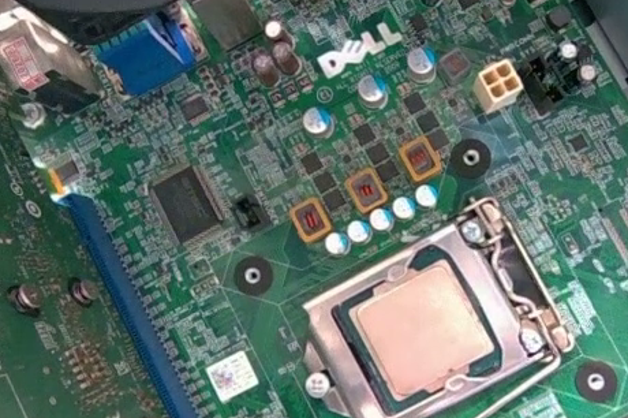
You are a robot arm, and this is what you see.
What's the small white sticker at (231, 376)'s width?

1.3 cm

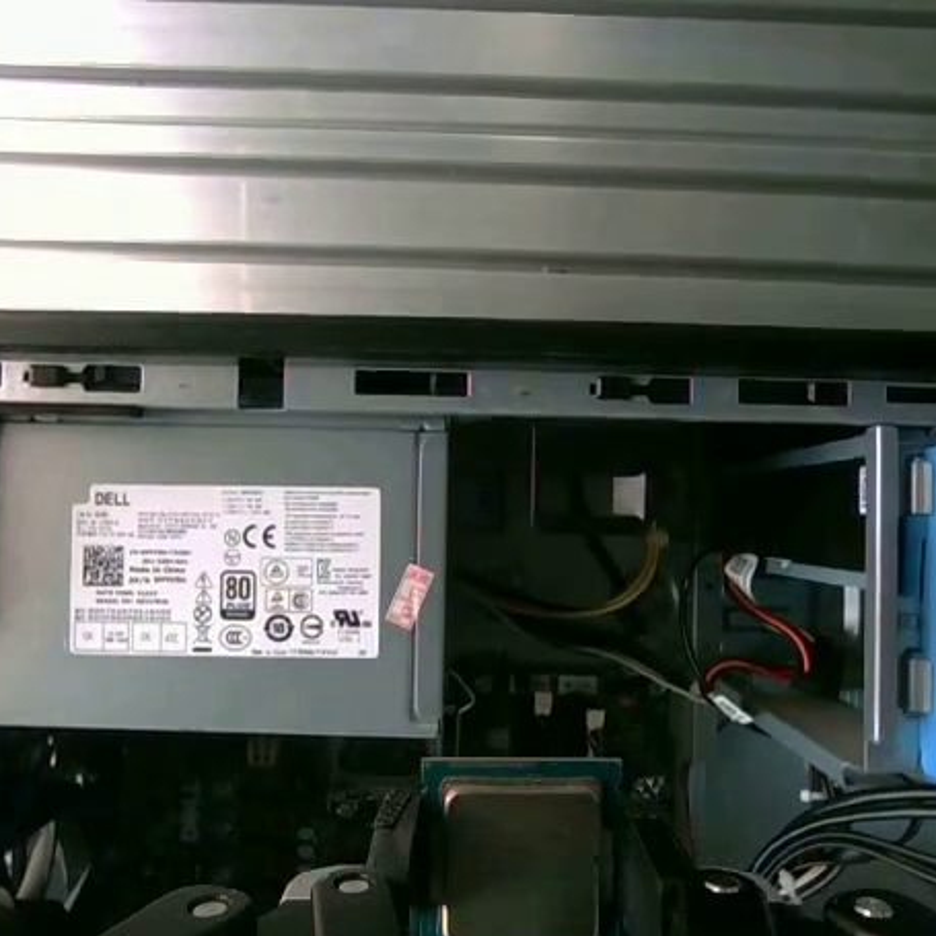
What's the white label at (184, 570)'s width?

4.1 cm

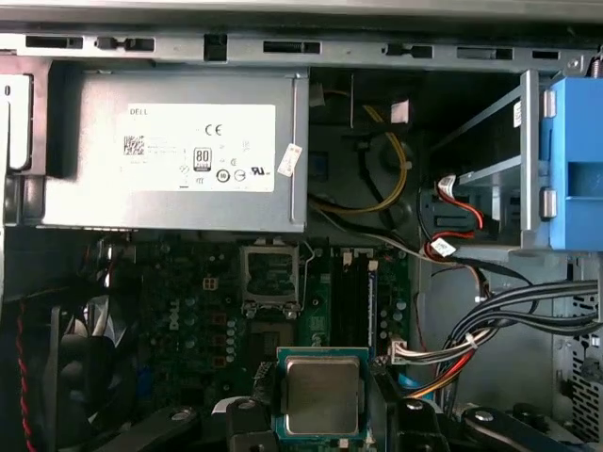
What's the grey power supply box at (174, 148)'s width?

7.8 cm

